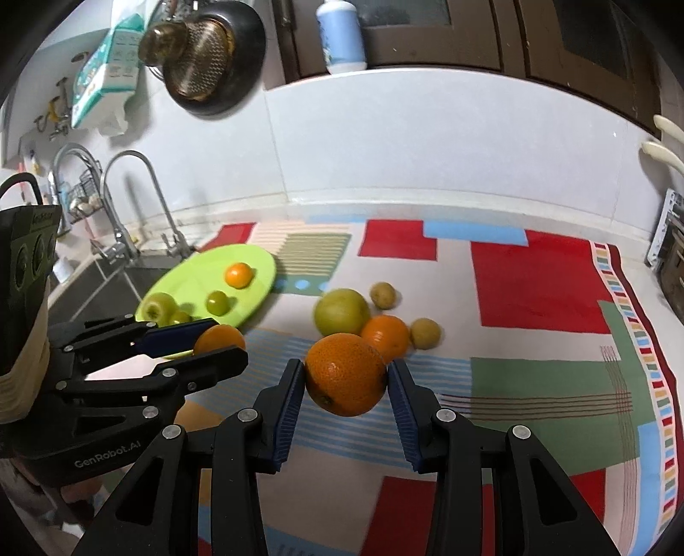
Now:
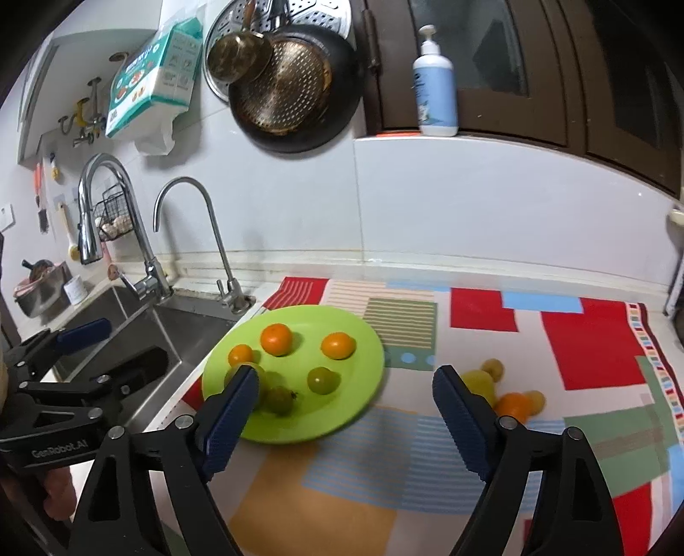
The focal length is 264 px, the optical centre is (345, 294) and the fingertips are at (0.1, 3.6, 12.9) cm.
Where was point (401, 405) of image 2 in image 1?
[279, 327]
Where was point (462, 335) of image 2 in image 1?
[368, 263]
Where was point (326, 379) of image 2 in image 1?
[221, 301]
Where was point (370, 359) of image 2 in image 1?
[261, 284]
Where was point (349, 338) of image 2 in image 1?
[248, 268]
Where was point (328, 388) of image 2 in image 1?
[223, 310]
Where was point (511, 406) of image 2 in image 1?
[377, 329]
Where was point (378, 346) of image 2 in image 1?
[271, 273]
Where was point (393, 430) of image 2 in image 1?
[263, 350]
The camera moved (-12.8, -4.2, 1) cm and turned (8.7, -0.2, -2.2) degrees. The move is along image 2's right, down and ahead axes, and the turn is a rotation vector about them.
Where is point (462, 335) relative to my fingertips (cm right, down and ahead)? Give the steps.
Same point in image 1: (368, 263)
Lens distortion: too large to triangulate
Depth by eye ≈ 32.8 cm
Right of the camera ≈ 15.7 cm
Down from the camera ≈ 5.6 cm
From the fingertips = (right, down, depth) - fingertips = (15.7, 5.6, 32.8) - (0.1, 3.6, 12.9) = (15.6, 2.0, 19.9) cm
Would closing now pinch that exact spot? no
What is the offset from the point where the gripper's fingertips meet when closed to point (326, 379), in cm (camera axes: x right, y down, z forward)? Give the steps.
Same point in image 1: (221, 301)
Lens distortion: too large to triangulate
Depth by eye ≈ 26.4 cm
Right of the camera ≈ -2.0 cm
Down from the camera ≈ 8.8 cm
From the fingertips = (right, down, depth) - fingertips = (-2.0, 8.8, 26.4) - (0.1, 3.6, 12.9) = (-2.1, 5.2, 13.5) cm
Would closing now pinch that exact spot? no
